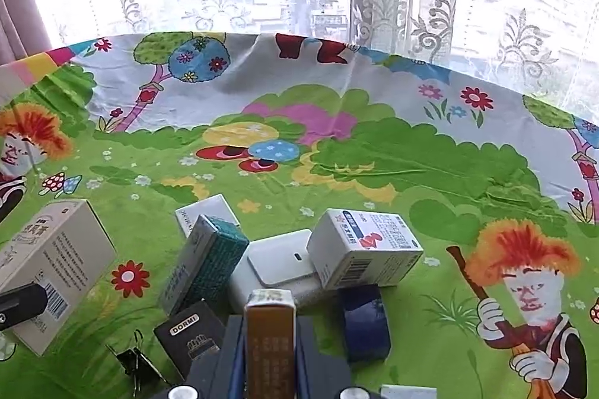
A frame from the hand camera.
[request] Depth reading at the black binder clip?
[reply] ~21.3 cm
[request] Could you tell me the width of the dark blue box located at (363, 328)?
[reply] ~3.0 cm
